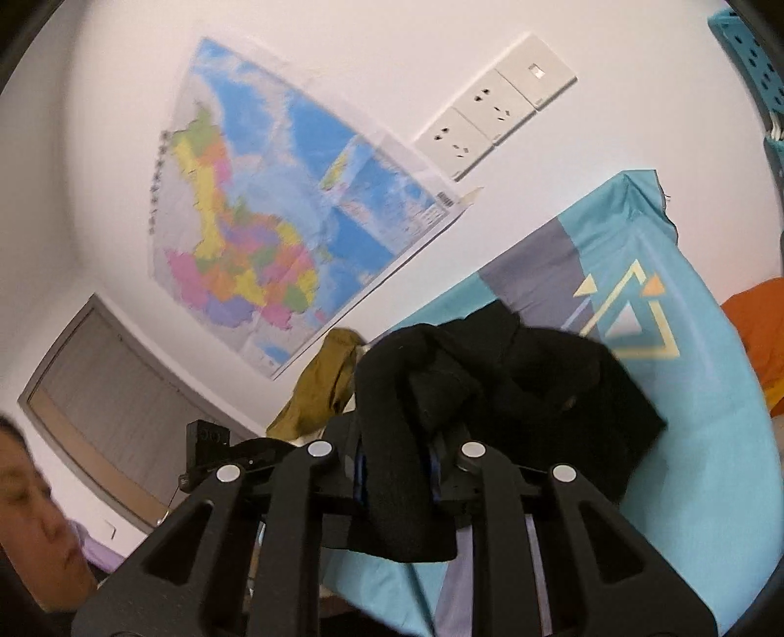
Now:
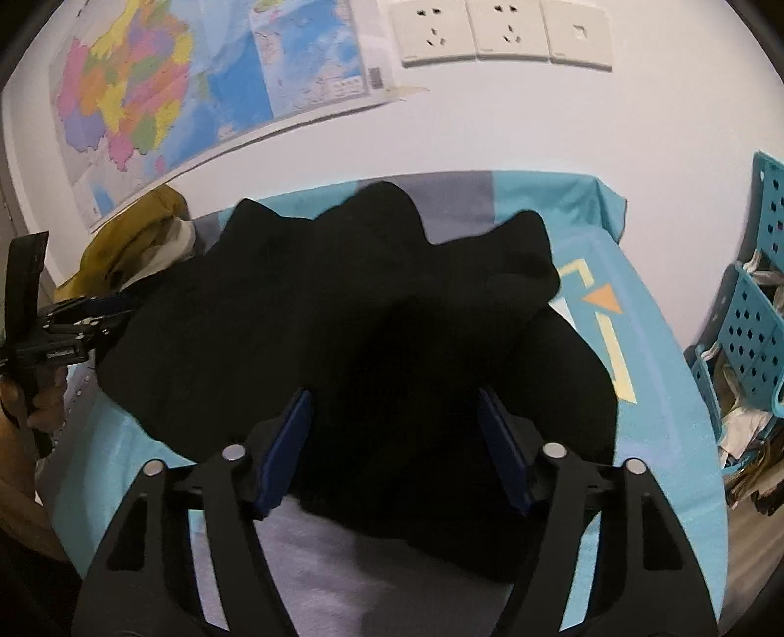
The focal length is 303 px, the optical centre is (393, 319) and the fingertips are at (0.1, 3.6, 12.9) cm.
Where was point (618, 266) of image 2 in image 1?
[658, 248]
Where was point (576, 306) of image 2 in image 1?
[637, 304]
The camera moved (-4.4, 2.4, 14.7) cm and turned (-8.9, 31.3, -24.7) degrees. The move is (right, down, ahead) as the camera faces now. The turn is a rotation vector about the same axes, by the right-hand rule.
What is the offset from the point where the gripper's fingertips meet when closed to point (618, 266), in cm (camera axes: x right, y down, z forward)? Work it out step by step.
Same point in image 1: (658, 248)
Lens distortion: too large to triangulate
Depth by eye ≈ 21.5 cm
Right of the camera ≈ 20.4 cm
Down from the camera ≈ -4.8 cm
Offset = (right, down, depth) - fingertips = (20.4, -4.8, 21.5) - (0.1, 3.6, 12.9) = (20.3, -8.4, 8.6) cm
Between the fingers? no
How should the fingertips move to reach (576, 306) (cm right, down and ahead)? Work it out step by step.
Same point in image 1: (637, 304)
Lens distortion: too large to triangulate
Depth by eye ≈ 19.5 cm
Right of the camera ≈ 13.6 cm
Down from the camera ≈ -1.0 cm
Offset = (right, down, depth) - fingertips = (13.6, -1.0, 19.5) - (0.1, 3.6, 12.9) = (13.5, -4.6, 6.6) cm
Between the fingers? no
